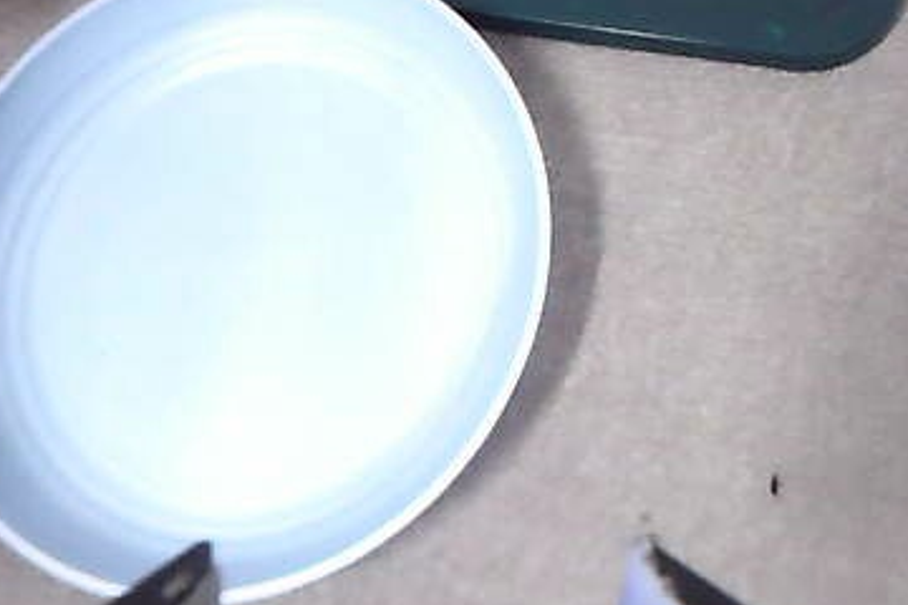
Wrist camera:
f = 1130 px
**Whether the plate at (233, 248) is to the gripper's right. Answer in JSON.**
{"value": false}

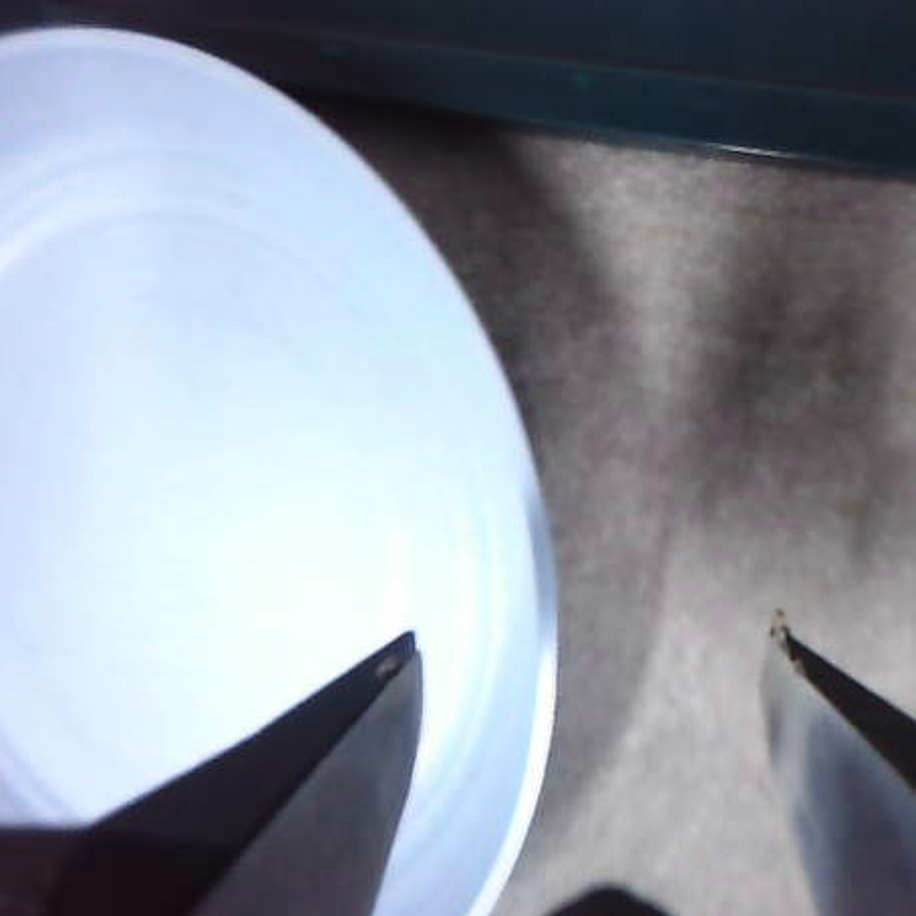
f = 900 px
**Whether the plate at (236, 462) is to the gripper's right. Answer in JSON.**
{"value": false}

